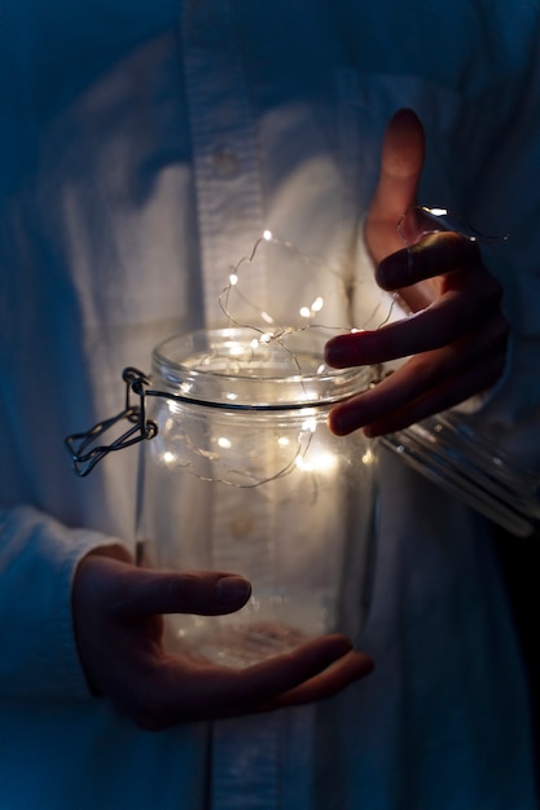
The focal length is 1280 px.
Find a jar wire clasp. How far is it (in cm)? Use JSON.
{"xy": [126, 439], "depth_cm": 61.4}
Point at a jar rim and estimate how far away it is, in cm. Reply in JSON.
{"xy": [254, 369], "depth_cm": 62.4}
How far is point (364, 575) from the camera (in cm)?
64.7
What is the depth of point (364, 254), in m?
0.648
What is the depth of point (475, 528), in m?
0.727
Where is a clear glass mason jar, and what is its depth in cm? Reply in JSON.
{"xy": [257, 489], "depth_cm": 62.6}
